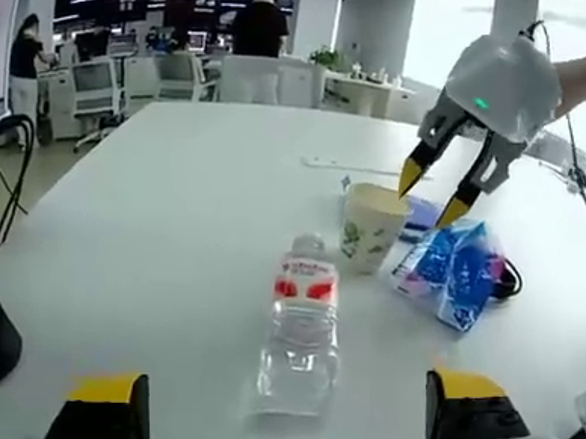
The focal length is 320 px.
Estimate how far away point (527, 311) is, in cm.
31.0
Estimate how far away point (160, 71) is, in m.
2.46
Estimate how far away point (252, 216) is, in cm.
41.7
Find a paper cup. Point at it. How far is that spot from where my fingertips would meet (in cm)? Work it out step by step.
Where the fingertips would meet: at (281, 359), depth ≈ 12.4 cm
Paper cup: at (376, 213), depth ≈ 29.7 cm
Forward = object depth - fingertip depth = 29.7 - 12.4 = 17.3 cm
Right of the fingertips ≈ 8.8 cm
Down from the fingertips ≈ -7.3 cm
Straight-line distance = √(forward² + right² + down²) = √(17.3² + 8.8² + (-7.3)²) = 20.7 cm
